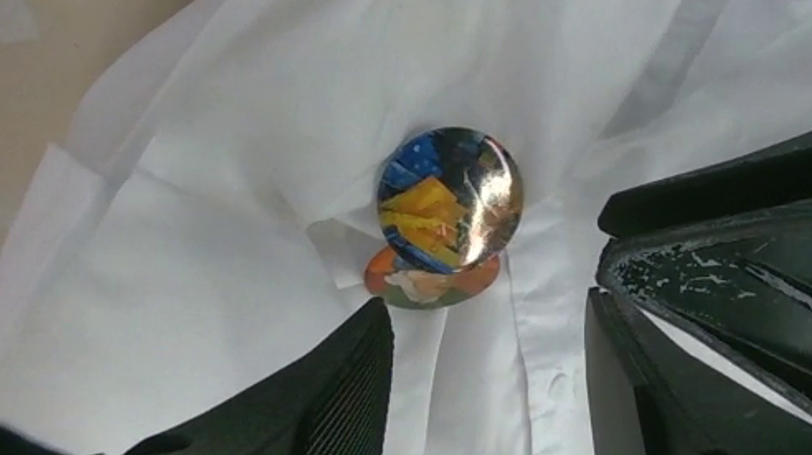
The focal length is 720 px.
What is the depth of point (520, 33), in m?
0.200
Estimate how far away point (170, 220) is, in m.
0.206
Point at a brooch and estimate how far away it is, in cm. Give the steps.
Position in the image: (448, 201)
Edge pixels: (451, 127), (451, 274)
Apparent span = 274 - 127 = 147 px
Physical span ≈ 4.3 cm
Depth = focal length · physical span / apparent span = 720 · 4.3 / 147 = 21.1 cm
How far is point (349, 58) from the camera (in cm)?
17.7
